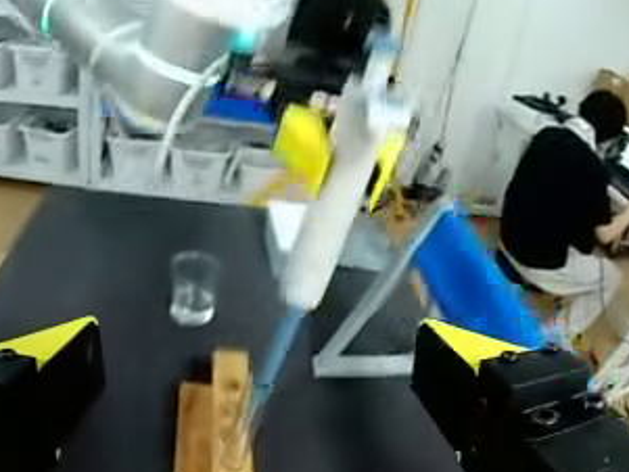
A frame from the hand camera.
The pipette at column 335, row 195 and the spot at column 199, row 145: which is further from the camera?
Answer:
spot at column 199, row 145
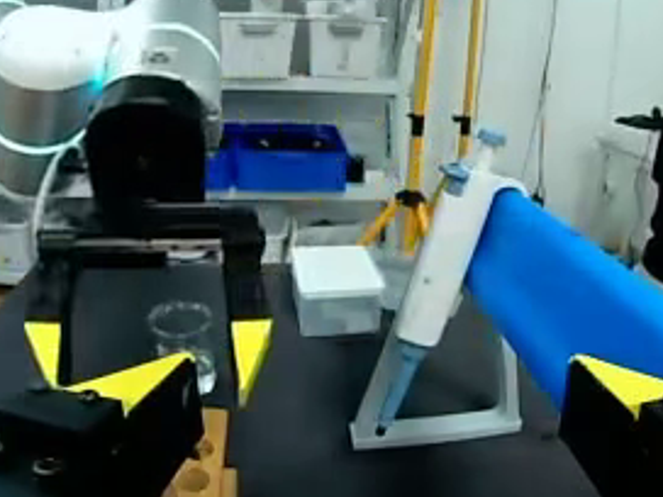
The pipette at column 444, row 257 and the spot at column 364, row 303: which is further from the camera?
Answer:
spot at column 364, row 303
